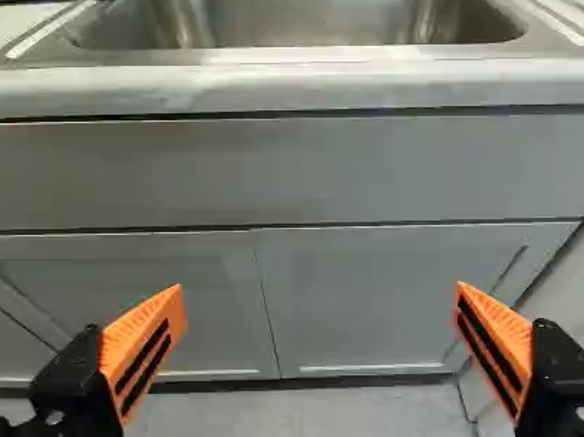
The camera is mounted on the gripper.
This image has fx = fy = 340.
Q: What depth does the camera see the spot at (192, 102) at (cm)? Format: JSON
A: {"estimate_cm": 32.3}
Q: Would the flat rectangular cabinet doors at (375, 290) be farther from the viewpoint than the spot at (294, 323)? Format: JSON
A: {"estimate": false}
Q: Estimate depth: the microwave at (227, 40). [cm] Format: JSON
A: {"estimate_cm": null}
